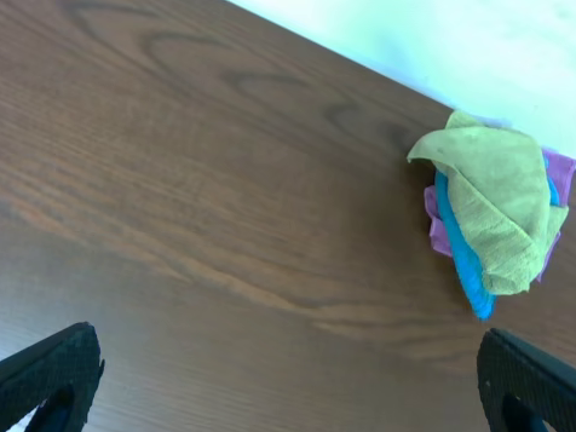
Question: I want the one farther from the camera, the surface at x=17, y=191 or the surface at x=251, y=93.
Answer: the surface at x=251, y=93

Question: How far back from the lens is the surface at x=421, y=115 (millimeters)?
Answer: 549 millimetres

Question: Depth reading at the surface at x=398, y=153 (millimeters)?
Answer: 523 millimetres

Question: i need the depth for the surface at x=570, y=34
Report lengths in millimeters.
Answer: 457 millimetres

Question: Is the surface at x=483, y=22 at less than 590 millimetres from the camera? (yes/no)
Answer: yes

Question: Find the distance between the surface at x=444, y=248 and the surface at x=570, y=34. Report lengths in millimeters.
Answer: 289 millimetres

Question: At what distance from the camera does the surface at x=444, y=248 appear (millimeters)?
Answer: 497 millimetres

